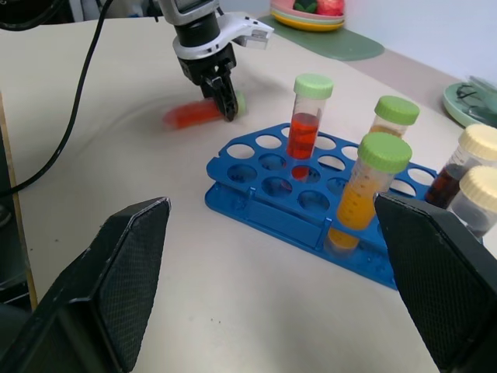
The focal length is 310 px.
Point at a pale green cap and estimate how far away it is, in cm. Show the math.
Pixel: (311, 85)
Endpoints: (295, 82), (332, 90)
Span in the image = √((332 - 295)² + (90 - 82)²) = 38 px
Real span ≈ 3.2 cm
Distance = focal length · real span / span in the image = 310 · 3.2 / 38 = 26.1 cm
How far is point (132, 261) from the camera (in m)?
0.070
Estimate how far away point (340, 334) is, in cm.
22.1
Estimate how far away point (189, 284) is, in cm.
24.0
